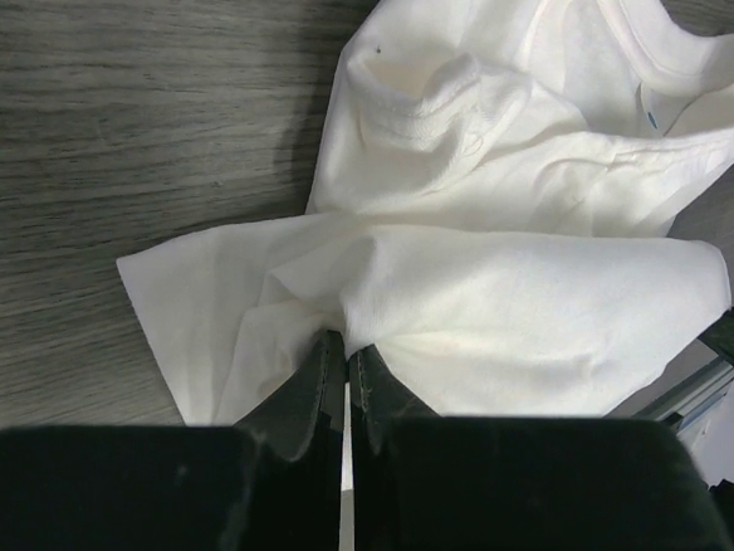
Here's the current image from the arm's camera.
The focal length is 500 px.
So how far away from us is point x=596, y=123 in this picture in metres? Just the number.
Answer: 0.213
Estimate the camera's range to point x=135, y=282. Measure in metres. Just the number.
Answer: 0.125
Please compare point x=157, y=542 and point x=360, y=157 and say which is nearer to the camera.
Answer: point x=157, y=542
